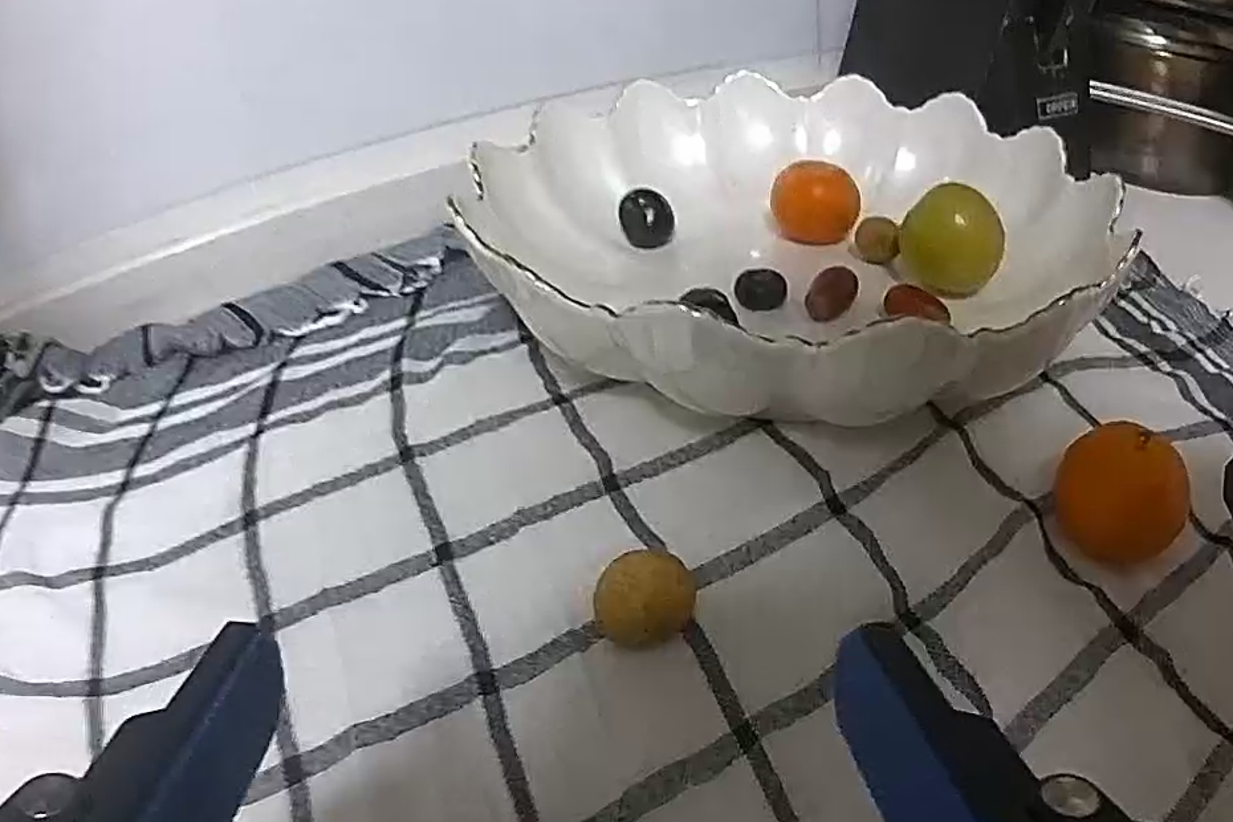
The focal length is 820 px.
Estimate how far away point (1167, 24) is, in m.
0.363
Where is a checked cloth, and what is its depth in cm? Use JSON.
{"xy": [435, 772], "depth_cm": 19.2}
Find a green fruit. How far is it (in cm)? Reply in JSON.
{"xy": [952, 237], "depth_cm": 31.0}
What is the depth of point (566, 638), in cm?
22.4
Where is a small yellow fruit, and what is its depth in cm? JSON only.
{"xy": [643, 599], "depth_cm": 21.1}
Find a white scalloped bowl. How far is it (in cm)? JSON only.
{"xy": [833, 381], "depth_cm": 22.9}
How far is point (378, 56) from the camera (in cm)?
40.5
